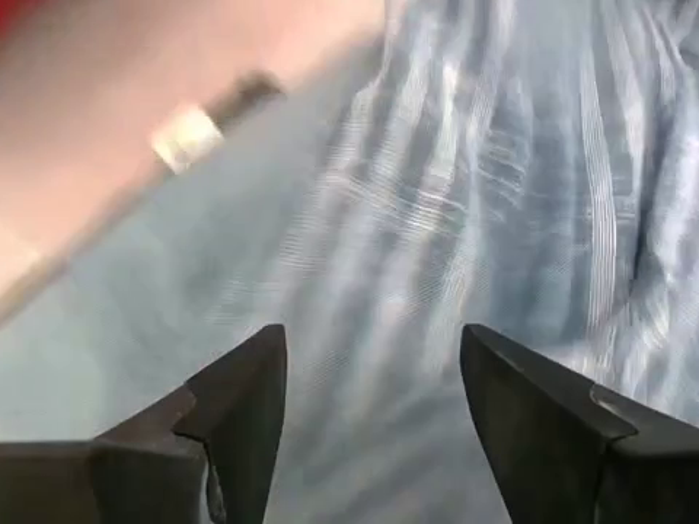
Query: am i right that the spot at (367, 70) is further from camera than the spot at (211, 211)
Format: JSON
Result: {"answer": true}
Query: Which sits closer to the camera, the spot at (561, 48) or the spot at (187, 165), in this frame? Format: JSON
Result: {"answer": "spot at (187, 165)"}
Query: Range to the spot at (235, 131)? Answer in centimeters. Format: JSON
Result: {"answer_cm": 29.1}
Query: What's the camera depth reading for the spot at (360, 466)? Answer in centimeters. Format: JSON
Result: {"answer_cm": 25.5}
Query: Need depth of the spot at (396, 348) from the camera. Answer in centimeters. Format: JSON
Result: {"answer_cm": 27.1}
